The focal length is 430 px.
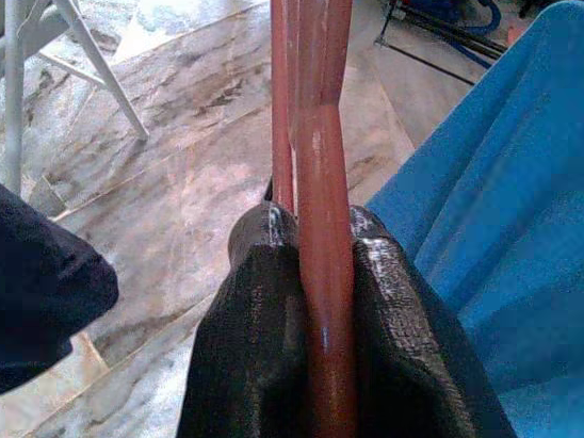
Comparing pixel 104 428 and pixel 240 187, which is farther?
pixel 240 187

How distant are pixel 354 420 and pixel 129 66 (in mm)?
1050

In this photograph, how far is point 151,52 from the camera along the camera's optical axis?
993 millimetres

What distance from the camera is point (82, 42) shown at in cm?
60.6

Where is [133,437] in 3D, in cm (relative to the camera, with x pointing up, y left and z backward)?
(-32.9, 23.9, -65.2)

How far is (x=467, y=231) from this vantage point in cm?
23.4

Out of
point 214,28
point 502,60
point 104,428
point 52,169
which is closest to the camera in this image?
point 502,60

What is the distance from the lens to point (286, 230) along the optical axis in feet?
0.243

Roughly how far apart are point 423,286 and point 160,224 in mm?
798

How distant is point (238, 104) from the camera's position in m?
0.964

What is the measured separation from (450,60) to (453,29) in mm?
89

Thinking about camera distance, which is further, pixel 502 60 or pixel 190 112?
pixel 190 112

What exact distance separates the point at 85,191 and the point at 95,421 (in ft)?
1.352

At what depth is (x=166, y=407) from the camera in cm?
67.6

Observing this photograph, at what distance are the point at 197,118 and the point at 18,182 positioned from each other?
39.6 cm

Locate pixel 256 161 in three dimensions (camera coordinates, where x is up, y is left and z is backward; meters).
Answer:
(0.122, 0.075, -0.907)

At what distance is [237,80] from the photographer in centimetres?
99.6

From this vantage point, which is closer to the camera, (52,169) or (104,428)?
(104,428)

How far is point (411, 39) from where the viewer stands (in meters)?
1.136

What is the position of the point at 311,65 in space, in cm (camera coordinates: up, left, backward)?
(2.6, -0.3, -7.2)

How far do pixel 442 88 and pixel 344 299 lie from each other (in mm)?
1123

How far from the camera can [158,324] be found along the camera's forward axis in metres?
0.732

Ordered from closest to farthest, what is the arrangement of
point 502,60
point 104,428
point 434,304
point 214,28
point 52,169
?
point 434,304, point 502,60, point 104,428, point 52,169, point 214,28
